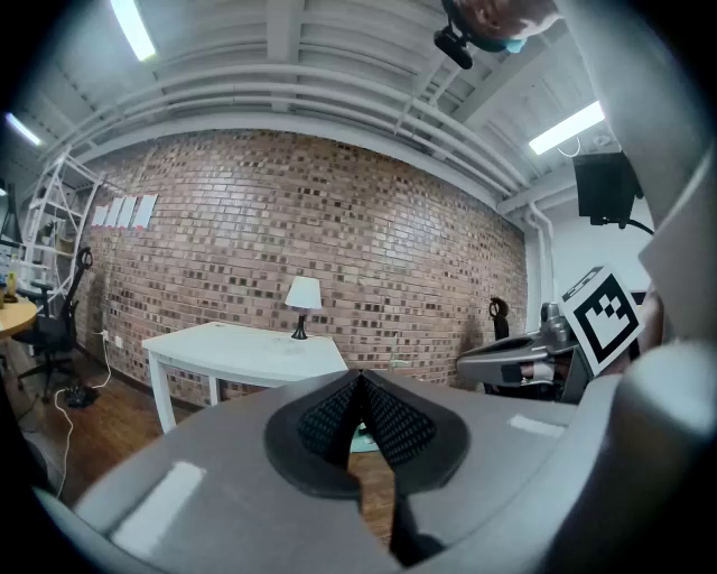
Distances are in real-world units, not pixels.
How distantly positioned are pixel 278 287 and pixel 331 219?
0.603m

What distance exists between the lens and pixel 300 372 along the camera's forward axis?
0.519 metres

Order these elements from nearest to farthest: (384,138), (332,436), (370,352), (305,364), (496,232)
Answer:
(332,436)
(305,364)
(370,352)
(384,138)
(496,232)

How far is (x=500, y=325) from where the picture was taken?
1.157m

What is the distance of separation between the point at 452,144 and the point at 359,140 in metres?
0.861

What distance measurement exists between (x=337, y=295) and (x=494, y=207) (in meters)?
2.340

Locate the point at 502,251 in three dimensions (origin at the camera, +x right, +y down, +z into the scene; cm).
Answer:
(184.8, -45.1, 174.2)

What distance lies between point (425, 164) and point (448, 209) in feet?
1.760

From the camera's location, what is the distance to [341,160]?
121.3 cm

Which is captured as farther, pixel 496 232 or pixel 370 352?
pixel 496 232

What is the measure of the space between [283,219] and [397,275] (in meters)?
0.922

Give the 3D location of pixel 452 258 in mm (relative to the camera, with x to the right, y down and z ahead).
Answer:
(889, -269, 1456)

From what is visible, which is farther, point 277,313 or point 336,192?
point 336,192

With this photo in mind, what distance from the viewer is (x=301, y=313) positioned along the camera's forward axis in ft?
3.500

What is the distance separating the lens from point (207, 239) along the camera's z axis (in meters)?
0.914

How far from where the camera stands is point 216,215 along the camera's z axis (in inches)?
36.83

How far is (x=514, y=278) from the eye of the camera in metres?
1.805

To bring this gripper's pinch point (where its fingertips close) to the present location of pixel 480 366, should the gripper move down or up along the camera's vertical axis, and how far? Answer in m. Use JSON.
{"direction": "down", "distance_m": 0.028}

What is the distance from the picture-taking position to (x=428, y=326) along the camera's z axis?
1.333 metres

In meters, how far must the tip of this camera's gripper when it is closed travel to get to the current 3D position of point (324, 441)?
0.057

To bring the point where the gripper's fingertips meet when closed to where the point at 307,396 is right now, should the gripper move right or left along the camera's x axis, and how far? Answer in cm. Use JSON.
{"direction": "left", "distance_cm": 3.1}

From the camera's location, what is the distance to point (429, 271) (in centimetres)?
136.8

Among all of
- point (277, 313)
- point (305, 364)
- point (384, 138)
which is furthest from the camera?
point (384, 138)

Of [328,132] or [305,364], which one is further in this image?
[328,132]

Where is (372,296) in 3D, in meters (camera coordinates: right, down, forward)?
(0.107, 0.069, 1.207)

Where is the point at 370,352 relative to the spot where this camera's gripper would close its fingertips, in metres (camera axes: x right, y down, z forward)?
(0.084, 0.426, 1.069)

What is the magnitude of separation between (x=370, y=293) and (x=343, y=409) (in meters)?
1.130
